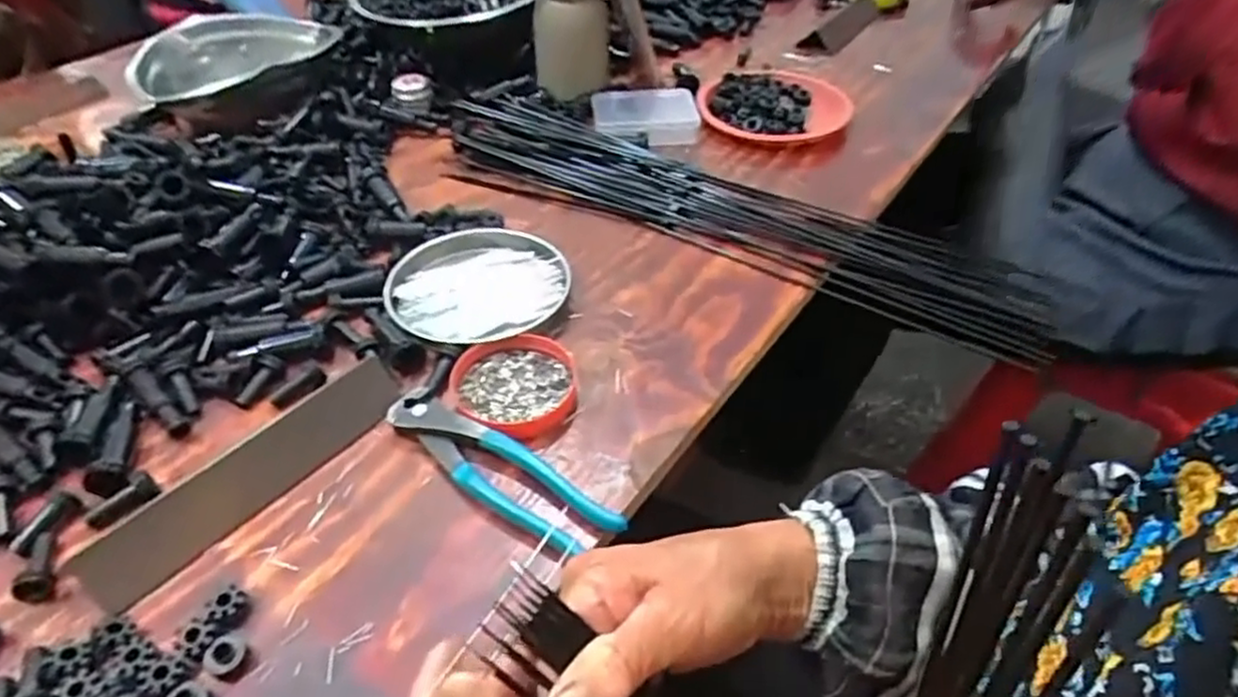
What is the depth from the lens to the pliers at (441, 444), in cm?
42.2
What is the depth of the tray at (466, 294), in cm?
55.4
